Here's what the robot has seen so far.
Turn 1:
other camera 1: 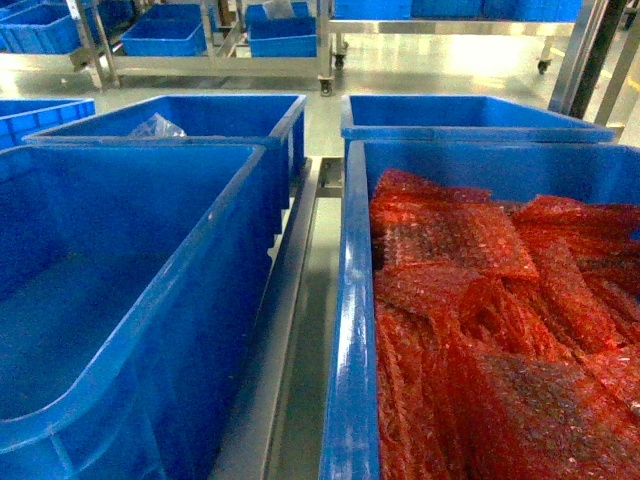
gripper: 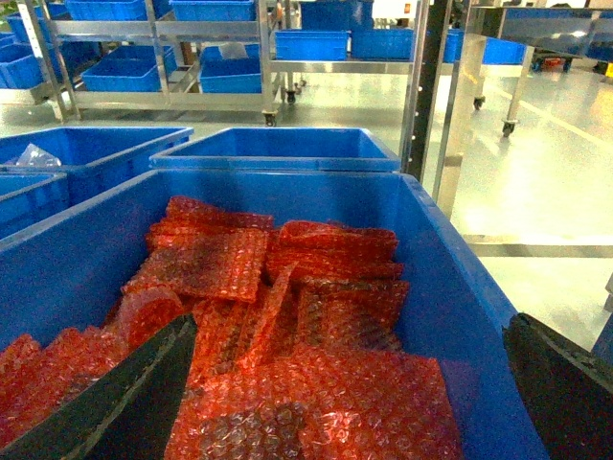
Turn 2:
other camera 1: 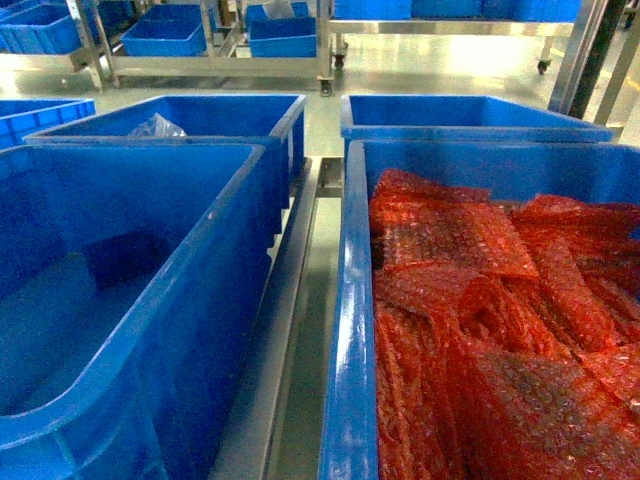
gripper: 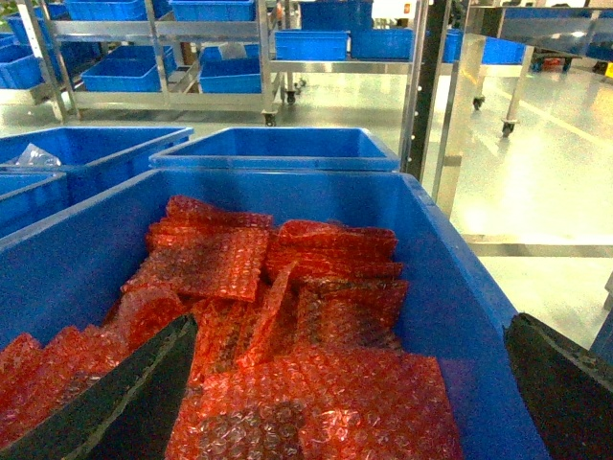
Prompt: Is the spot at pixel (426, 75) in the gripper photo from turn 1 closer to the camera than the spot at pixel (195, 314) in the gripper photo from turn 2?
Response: no

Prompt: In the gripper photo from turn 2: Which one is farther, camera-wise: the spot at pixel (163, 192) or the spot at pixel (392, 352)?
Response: the spot at pixel (163, 192)

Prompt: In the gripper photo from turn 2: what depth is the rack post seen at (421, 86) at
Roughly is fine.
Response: 719 mm

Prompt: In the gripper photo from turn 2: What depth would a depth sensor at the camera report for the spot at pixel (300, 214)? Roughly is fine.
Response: 530 mm

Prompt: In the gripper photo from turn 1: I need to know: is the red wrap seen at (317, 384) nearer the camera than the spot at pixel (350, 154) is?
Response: yes

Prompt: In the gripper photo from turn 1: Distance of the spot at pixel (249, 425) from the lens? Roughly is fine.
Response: 226 mm

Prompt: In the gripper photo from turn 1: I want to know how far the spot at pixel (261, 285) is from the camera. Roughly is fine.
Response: 390 mm

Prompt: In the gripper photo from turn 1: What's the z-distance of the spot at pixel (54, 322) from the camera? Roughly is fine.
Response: 319 mm

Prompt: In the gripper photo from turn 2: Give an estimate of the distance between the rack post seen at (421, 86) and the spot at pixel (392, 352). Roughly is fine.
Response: 590 mm

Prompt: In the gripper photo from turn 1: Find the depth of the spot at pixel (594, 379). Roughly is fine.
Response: 74 mm

